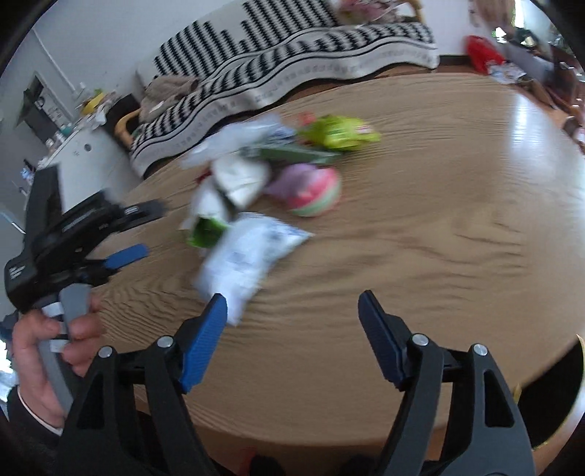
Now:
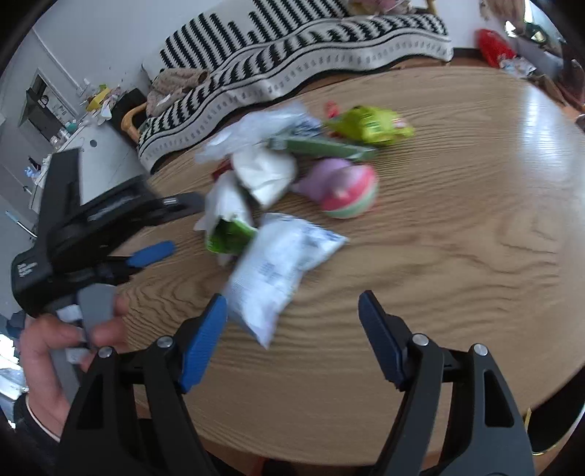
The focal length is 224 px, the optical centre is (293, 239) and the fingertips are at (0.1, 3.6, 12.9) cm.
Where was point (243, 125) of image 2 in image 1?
[222, 135]
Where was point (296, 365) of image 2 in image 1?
[265, 347]
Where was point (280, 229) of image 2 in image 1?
[248, 224]
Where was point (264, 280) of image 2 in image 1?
[235, 269]
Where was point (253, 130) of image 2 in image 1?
[230, 139]
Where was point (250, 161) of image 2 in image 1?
[227, 167]
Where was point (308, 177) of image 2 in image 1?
[278, 180]
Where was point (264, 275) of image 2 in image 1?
[234, 265]
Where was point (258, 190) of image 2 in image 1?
[234, 193]
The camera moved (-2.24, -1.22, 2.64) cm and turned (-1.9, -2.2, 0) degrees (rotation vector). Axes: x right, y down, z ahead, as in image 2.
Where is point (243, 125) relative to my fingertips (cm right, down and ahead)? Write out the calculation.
In image 1: (222, 135)
Lens distortion: too large to triangulate
Depth ≈ 21.0 cm
Right of the camera ≈ -5.2 cm
Down from the camera ≈ -12.0 cm
Offset = (right, down, depth) - fingertips = (-5.2, -12.0, 21.0) - (0.1, 3.6, 12.9) = (-5.3, -15.6, 8.1) cm
If I closed now, would that point be between the fingertips? no
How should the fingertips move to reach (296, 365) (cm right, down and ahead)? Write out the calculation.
In image 1: (265, 347)
Lens distortion: too large to triangulate
Depth ≈ 16.6 cm
Right of the camera ≈ 0.3 cm
Down from the camera ≈ 10.4 cm
Offset = (right, down, depth) - fingertips = (0.3, 10.4, 16.6) - (0.1, 3.6, 12.9) = (0.2, 6.8, 3.7) cm
If I closed now, would that point be between the fingertips? no
